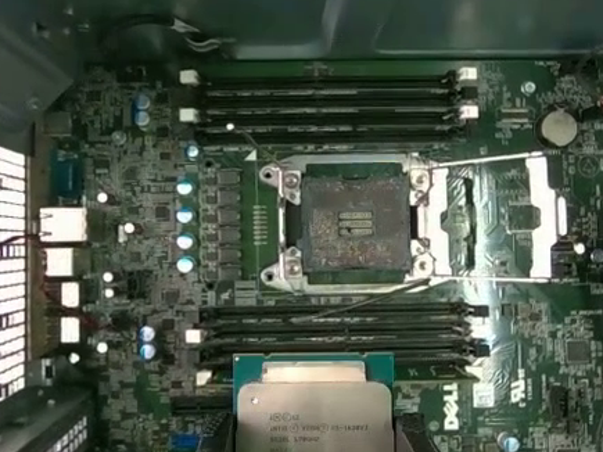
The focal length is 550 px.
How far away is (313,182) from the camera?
0.985 ft

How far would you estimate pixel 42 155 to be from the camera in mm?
275

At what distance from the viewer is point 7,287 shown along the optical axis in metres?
0.241

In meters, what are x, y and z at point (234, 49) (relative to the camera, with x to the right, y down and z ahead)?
(-0.036, -0.095, 0.292)

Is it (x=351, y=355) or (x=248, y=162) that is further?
(x=248, y=162)

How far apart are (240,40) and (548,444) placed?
27.3 cm

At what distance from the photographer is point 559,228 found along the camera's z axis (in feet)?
0.829

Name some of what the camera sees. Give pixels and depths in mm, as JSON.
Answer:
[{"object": "socket", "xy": [347, 223], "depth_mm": 301}, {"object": "cpu", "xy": [313, 442], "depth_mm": 152}]

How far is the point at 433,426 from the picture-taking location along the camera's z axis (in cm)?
30.1

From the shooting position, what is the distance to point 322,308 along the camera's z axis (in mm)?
299

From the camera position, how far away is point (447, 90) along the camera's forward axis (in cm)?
30.5

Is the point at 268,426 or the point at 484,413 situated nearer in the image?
the point at 268,426

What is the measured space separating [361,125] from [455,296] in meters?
0.107

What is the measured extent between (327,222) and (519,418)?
0.491ft

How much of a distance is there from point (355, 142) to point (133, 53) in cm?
12.8

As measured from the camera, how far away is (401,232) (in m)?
0.300

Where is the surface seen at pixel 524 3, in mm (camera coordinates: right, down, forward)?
(99, -99, 244)

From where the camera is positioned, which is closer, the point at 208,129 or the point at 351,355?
the point at 351,355
